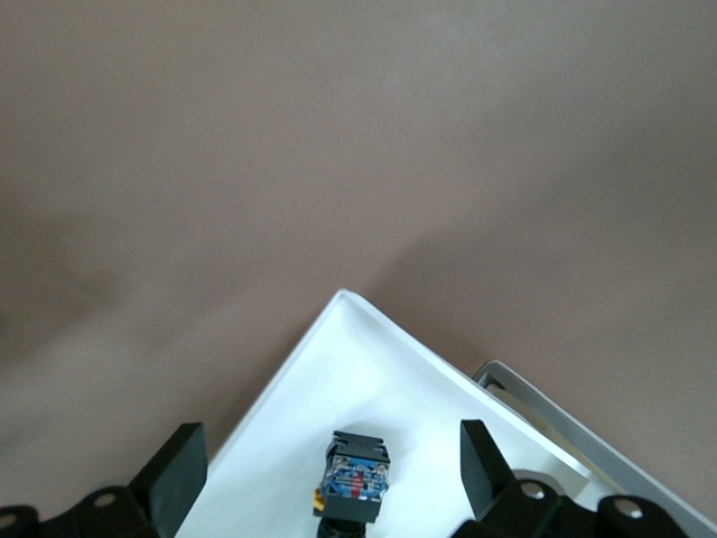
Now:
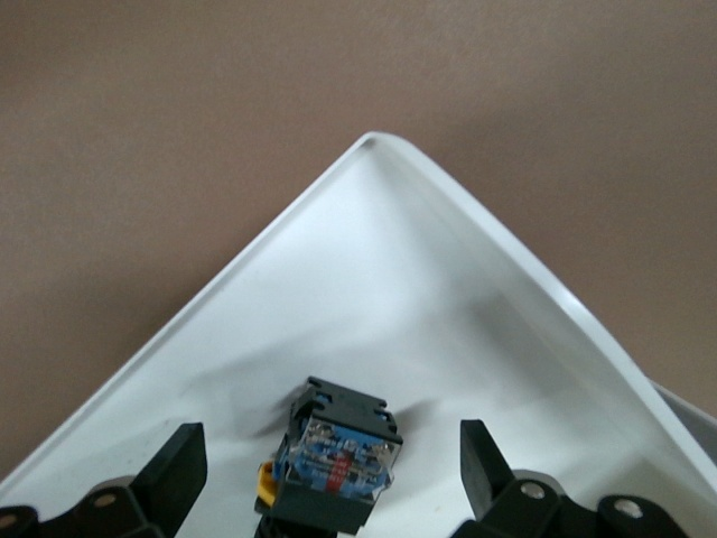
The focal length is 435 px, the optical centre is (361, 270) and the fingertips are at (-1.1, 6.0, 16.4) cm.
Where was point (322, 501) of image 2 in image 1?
[351, 503]
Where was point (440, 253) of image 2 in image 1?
[398, 350]
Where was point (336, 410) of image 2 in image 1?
[350, 448]
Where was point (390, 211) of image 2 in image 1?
[362, 328]
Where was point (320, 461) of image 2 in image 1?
[345, 480]
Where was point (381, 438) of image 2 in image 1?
[378, 461]
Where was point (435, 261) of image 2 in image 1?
[396, 354]
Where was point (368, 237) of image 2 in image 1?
[352, 344]
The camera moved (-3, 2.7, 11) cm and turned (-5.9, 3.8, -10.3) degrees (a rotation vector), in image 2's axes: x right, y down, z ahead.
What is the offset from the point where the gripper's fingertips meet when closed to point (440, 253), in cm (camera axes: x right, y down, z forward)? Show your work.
Same point in image 1: (398, 350)
Lens distortion: small
With the camera's turn undone = (398, 350) rotated by (5.9, -3.8, 10.3) degrees = (358, 307)
Disparity in x = 358 − 440 = -82 px
Pixels from centre = 358 − 361 = -3 px
Depth = (focal length × move right − pixels from centre × move ahead) ÷ disparity = (435 × (-3) − (-3) × 11) ÷ (-82) = (-1305 − (-33)) ÷ (-82) = -1272 ÷ (-82) = 15.5 cm
Right of the camera = (x − centre x) × depth ÷ focal length = (440 − 361) × 15.5 ÷ 435 = 2.8 cm
Down from the camera = (y − centre y) × depth ÷ focal length = (253 − 270) × 15.5 ÷ 435 = -0.6 cm
From the fingertips = (right, down, depth) − fingertips = (2.8, -0.6, 15.5) − (-1.1, 6.0, 16.4) = (3.9, -6.6, -0.9) cm
Between the fingers? no
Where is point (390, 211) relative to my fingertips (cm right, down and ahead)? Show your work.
Same point in image 1: (362, 328)
Lens distortion: small
With the camera's turn undone = (362, 328) rotated by (5.9, -3.8, 10.3) degrees = (327, 280)
Disparity in y = 280 − 211 = 69 px
Pixels from centre = 280 − 270 = 10 px
Depth = (focal length × move down − pixels from centre × move ahead) ÷ disparity = (435 × 2.7 − 10 × 11) ÷ 69 = (1174.5 − 110) ÷ 69 = 1064.5 ÷ 69 = 15.4 cm
Right of the camera = (x − centre x) × depth ÷ focal length = (390 − 361) × 15.4 ÷ 435 = 1.0 cm
Down from the camera = (y − centre y) × depth ÷ focal length = (211 − 270) × 15.4 ÷ 435 = -2.1 cm
From the fingertips = (right, down, depth) − fingertips = (1.0, -2.1, 15.4) − (-1.1, 6.0, 16.4) = (2.1, -8.1, -1.0) cm
Between the fingers? no
